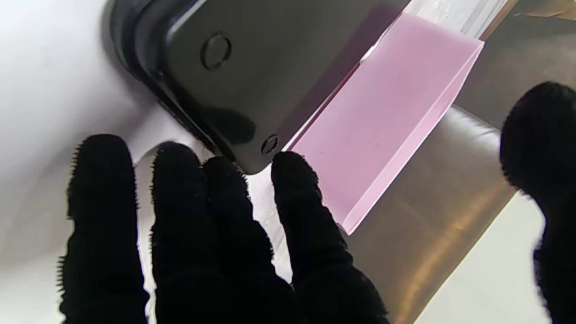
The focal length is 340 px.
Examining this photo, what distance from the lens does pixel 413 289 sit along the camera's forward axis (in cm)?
55.9

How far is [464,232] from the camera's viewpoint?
1.849 ft

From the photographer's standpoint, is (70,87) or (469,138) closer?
(70,87)

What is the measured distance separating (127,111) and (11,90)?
37mm

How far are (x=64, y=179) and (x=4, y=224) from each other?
0.073 feet

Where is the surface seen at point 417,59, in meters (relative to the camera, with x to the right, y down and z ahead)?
(0.092, -0.073, 0.247)

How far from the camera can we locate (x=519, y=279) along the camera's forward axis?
530 millimetres

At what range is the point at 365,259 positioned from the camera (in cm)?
58.9

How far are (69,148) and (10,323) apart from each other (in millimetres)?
84

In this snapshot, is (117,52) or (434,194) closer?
(117,52)

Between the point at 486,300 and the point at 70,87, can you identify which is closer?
the point at 70,87

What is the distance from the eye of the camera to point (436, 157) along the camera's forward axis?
60.5 centimetres

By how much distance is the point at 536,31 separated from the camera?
2.049 ft

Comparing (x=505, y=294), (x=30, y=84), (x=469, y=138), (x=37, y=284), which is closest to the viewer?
(x=30, y=84)

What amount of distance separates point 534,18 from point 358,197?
24.95 inches

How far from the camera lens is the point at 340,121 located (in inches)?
9.77

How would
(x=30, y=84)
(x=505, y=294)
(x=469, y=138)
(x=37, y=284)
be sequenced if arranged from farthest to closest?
(x=469, y=138) > (x=505, y=294) > (x=37, y=284) > (x=30, y=84)

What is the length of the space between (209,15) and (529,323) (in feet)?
2.03

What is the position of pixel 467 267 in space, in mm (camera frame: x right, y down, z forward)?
(279, 164, 552)

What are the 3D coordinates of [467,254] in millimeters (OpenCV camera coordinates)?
(281, 144, 555)

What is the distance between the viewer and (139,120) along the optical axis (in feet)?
0.41

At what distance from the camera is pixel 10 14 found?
0.250ft

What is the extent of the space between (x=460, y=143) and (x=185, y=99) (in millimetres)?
595
